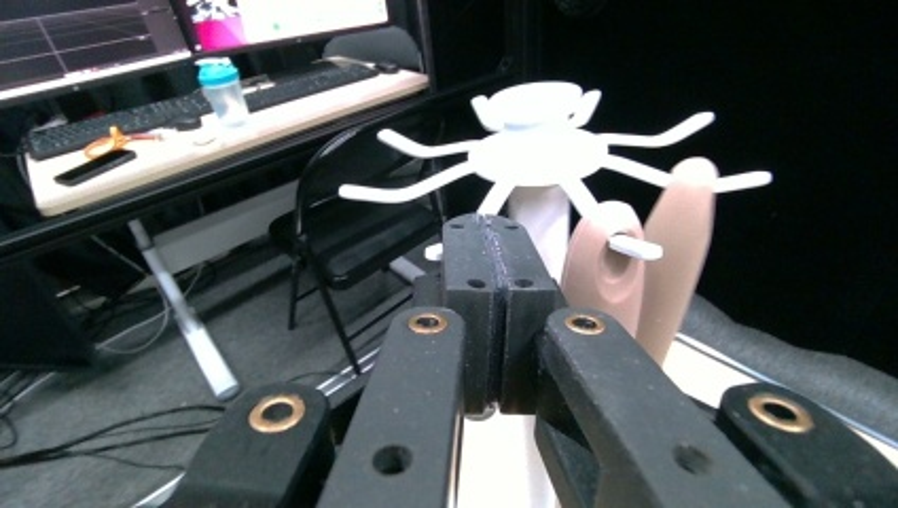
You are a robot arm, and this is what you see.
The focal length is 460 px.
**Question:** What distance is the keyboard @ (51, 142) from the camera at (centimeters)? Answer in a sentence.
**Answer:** Relative to the camera, the keyboard @ (51, 142) sits at a depth of 113.3 cm.

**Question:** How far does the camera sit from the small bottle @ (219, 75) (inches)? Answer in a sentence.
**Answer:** The small bottle @ (219, 75) lies at roughly 44.0 in from the camera.

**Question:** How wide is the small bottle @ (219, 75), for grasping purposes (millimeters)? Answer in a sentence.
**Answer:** A gripper closing on the small bottle @ (219, 75) needs an opening of about 81 mm.

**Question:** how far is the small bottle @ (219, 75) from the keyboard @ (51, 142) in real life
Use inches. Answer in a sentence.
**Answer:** The direct distance between the keyboard @ (51, 142) and the small bottle @ (219, 75) works out to 17.9 in.

